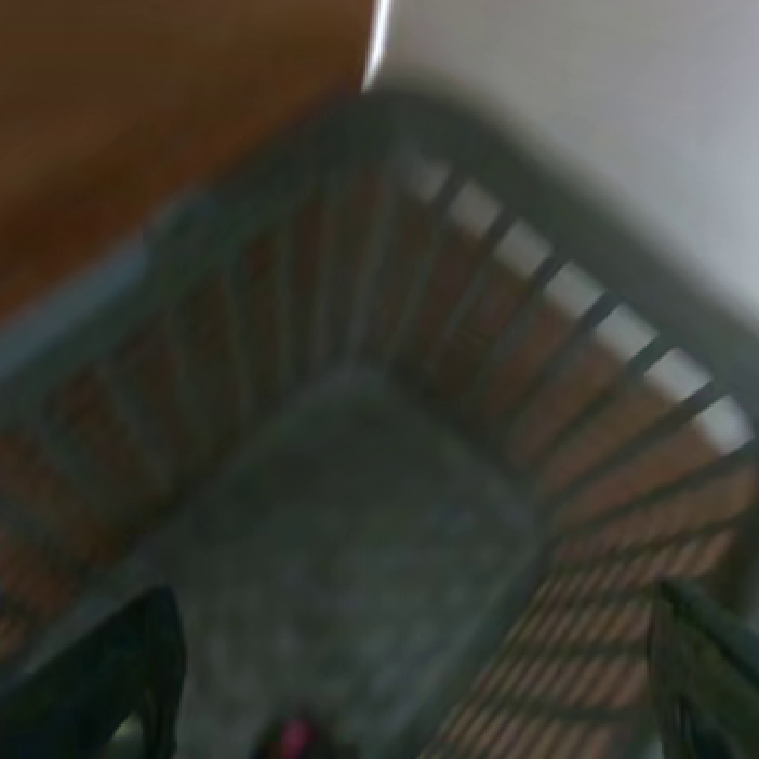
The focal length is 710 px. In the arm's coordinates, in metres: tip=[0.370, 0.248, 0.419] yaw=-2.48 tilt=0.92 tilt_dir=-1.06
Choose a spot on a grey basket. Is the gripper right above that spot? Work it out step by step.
Grey basket: pixel (383, 323)
Going straight down, the gripper lands at: (291, 688)
Error right in the image ≈ 0.042 m
Error up in the image ≈ 0.241 m
Image right, in the arm's axes = (cos(yaw), sin(yaw)) = (cos(-2.48), sin(-2.48)) = (-0.789, -0.614)
Image up, in the arm's axes = (-sin(yaw), cos(yaw)) = (0.614, -0.789)
Move = error right × image right + error up × image up = 0.042 × (-0.789, -0.614) + 0.241 × (0.614, -0.789) = (0.115, -0.216) m
Goal = tip + move = (0.370, 0.248) + (0.115, -0.216) = (0.485, 0.032) m
Distance to move = √(0.115² + (-0.216)²) = 0.245 m
Lined up (within 0.02 m)? 0.245 ≥ 0.02, so no
